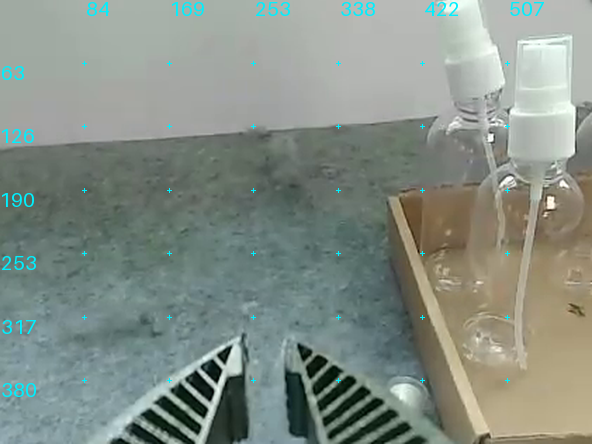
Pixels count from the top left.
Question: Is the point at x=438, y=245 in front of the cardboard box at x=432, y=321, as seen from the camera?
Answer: No

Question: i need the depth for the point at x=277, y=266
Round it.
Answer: Maybe 36 centimetres.

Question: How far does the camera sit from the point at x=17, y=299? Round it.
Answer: Approximately 35 centimetres.

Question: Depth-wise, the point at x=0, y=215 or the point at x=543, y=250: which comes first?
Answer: The point at x=543, y=250, I think.

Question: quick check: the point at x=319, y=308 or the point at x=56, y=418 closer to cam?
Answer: The point at x=56, y=418 is nearer.

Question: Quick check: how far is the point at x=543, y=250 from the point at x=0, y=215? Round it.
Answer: Somewhere around 33 centimetres.

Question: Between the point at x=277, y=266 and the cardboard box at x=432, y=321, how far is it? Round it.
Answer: Estimated: 12 centimetres.

